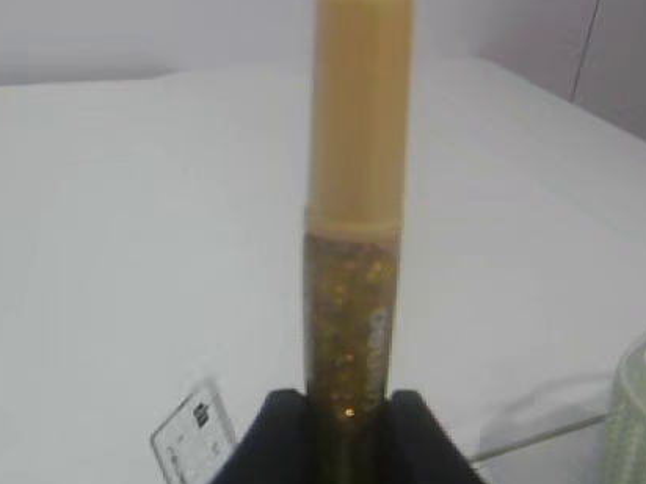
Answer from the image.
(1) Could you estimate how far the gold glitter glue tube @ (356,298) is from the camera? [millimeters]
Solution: 106
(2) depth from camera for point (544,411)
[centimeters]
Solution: 41.9
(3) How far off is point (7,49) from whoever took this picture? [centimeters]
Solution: 75.2
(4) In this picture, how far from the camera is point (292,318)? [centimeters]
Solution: 47.0
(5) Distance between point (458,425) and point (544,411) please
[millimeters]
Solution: 52
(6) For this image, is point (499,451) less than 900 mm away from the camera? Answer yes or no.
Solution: Yes.
